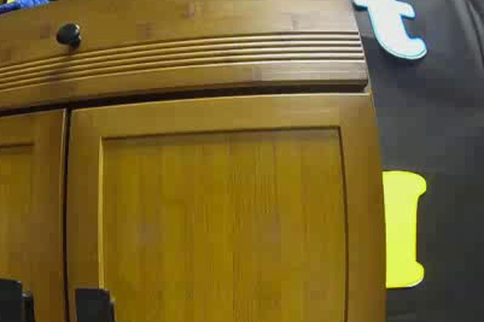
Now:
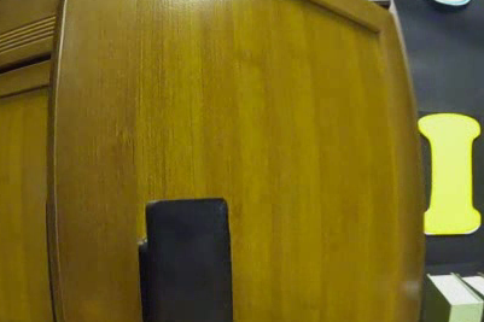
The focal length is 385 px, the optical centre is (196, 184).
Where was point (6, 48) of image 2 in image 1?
out of view
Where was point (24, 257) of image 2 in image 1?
out of view
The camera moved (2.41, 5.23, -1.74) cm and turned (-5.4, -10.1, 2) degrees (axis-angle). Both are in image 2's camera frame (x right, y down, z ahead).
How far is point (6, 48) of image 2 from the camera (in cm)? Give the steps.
In image 1: out of view, so can't triangulate
Depth ≈ 41.8 cm
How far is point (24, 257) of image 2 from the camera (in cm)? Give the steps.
In image 1: out of view, so can't triangulate
Depth ≈ 39.9 cm
